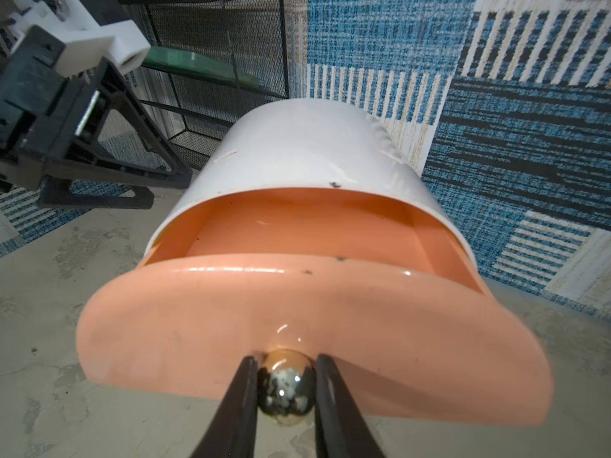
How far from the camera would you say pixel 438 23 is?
1.068ft

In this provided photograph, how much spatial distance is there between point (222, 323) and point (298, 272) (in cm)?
3.1

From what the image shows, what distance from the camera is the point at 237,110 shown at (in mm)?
535

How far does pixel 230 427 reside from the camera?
0.204ft

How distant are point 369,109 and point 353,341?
40.5 centimetres

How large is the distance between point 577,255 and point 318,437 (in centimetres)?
47.7

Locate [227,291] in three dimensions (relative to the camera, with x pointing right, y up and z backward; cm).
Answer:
(-2.3, -1.7, -7.4)

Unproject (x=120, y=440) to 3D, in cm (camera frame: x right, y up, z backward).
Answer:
(-19.2, -20.4, -25.4)

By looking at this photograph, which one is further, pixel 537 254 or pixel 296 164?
pixel 537 254

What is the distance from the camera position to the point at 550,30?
0.947 ft

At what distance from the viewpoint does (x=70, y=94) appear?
126mm

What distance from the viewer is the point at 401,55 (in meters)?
0.360

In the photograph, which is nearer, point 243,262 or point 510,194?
point 243,262

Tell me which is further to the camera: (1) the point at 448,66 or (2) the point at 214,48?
(2) the point at 214,48

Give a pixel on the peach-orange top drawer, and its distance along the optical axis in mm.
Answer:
(282, 308), 76 mm

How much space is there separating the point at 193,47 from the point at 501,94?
1.784ft

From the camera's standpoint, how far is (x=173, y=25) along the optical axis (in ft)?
1.668

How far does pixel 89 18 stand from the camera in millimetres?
170
